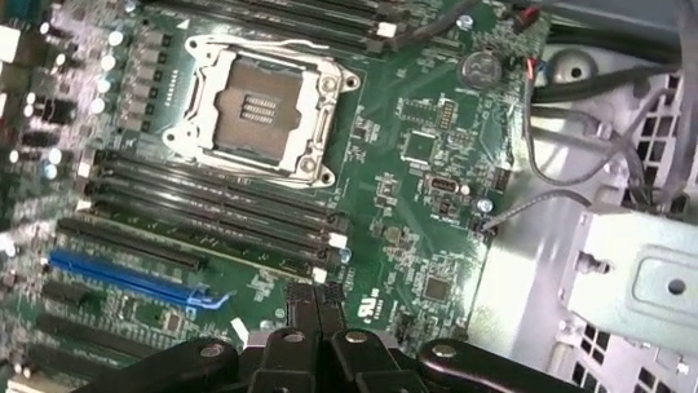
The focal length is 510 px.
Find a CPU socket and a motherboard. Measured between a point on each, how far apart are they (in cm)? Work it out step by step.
CPU socket: at (263, 101), depth ≈ 29.3 cm
Motherboard: at (228, 135), depth ≈ 29.6 cm
Offset in the image plane ≈ 2.8 cm
Depth offset = 29.6 - 29.3 = 0.3 cm
Total distance = √(offset in the image plane² + depth offset²) = √(2.8² + 0.3²) = 2.8 cm
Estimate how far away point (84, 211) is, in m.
0.291
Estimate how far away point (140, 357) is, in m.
0.304
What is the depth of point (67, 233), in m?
0.304
